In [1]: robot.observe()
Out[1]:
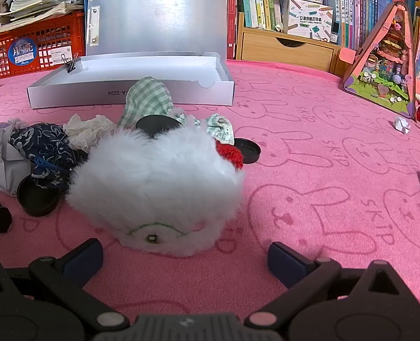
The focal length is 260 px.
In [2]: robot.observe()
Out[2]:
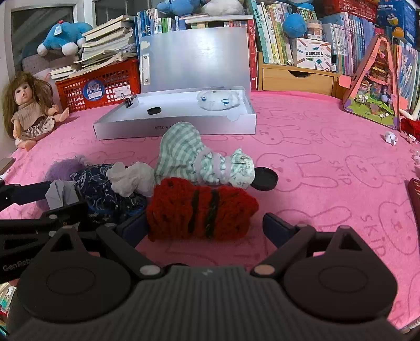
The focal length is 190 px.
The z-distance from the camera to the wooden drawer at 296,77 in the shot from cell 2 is 496 mm.
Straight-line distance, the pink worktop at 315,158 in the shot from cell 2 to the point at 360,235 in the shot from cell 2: 137 mm.
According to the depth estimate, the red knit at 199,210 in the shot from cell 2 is 131 mm from the camera.
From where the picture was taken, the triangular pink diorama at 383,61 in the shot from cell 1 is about 436 mm away.
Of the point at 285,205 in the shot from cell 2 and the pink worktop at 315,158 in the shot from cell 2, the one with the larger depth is the pink worktop at 315,158 in the shot from cell 2.
